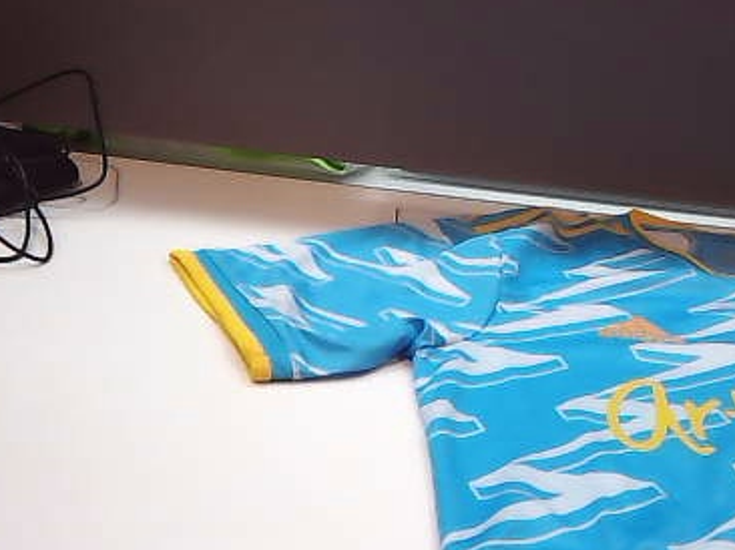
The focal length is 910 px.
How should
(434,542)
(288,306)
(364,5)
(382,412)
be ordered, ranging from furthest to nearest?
(364,5) > (288,306) > (382,412) > (434,542)

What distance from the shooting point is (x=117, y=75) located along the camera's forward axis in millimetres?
757

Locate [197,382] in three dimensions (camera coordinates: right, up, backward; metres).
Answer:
(-0.085, -0.054, -0.462)

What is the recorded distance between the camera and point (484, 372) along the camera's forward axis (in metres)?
0.494

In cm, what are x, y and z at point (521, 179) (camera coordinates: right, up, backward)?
(12.9, 8.0, -76.4)

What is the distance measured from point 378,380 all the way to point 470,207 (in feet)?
0.986

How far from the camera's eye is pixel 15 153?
0.706 meters

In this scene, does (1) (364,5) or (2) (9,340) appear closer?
(2) (9,340)

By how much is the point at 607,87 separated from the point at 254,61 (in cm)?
27.8

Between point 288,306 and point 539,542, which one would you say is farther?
point 288,306

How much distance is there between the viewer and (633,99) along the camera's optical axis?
0.716 metres

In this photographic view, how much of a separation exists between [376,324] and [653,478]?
187 mm

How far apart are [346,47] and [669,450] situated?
421mm

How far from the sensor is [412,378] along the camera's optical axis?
0.481 meters

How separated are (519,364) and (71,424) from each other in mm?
235

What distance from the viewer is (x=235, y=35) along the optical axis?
28.63 inches

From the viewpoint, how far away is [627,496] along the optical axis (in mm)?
399

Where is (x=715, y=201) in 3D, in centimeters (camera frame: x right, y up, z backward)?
(29.4, 6.2, -75.5)

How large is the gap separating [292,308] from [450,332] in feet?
0.312

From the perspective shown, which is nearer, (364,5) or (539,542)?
(539,542)

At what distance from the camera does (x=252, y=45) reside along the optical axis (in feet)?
2.397

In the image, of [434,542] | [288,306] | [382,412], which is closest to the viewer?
[434,542]

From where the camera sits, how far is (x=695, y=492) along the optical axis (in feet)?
1.328
